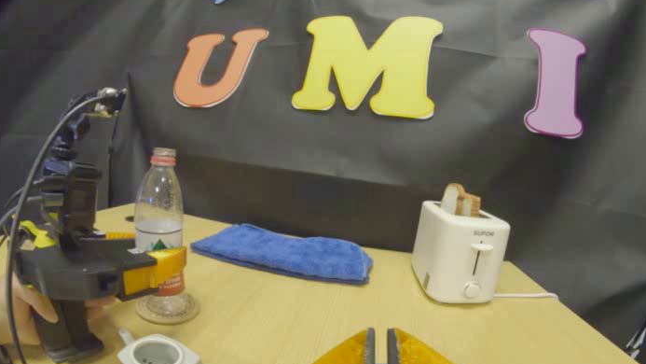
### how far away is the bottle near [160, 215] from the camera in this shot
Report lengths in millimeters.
Roughly 304 millimeters.

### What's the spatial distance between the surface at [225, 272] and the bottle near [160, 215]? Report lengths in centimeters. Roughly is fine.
I get 24 centimeters.

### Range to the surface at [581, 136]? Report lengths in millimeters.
It's 464 millimeters away.

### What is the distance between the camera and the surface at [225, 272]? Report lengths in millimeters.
Estimated at 499 millimeters.

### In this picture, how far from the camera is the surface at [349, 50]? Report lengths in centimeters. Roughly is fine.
Depth: 70 centimeters.

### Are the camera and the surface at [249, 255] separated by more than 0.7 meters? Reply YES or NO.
NO.

